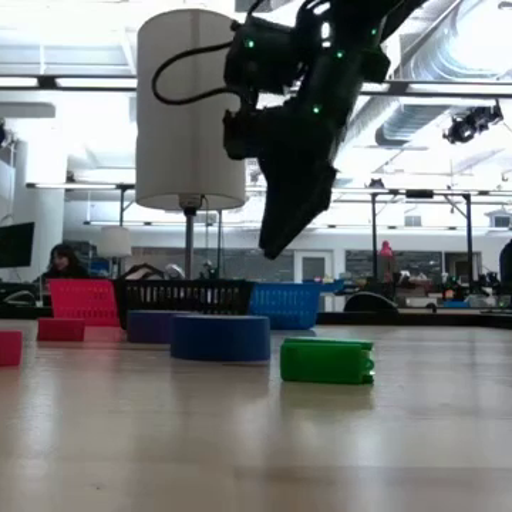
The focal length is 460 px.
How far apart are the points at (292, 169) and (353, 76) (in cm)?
12.1
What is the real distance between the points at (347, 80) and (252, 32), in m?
0.104
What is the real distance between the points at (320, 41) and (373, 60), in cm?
5.7
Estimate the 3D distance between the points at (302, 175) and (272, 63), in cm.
12.7
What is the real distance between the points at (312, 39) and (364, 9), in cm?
5.4
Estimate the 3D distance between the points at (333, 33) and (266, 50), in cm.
7.7
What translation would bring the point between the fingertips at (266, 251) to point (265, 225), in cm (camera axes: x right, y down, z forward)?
-0.5, -2.3, -2.3
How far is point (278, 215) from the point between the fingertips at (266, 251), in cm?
4.2
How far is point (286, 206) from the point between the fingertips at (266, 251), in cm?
5.0
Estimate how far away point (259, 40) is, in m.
0.446
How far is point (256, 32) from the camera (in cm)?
45.1
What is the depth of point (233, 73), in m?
0.464
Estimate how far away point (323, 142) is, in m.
0.348
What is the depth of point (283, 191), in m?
0.410
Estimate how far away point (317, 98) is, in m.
0.425
